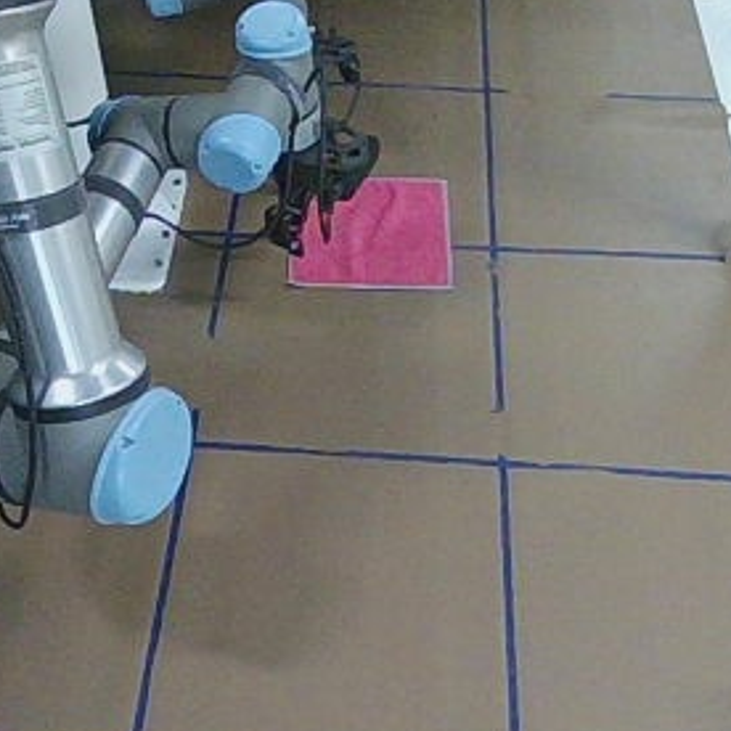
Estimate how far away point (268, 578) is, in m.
1.14
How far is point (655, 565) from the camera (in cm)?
115.7
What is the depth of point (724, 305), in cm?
140.3
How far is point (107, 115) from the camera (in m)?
1.04
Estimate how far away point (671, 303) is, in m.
1.40
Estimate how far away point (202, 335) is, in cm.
136.4
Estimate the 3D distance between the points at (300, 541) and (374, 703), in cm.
21.9
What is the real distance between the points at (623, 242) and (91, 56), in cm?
80.7
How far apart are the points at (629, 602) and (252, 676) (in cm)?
44.0
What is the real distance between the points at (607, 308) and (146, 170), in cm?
70.9
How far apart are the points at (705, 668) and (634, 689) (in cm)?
8.9
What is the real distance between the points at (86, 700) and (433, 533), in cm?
44.3
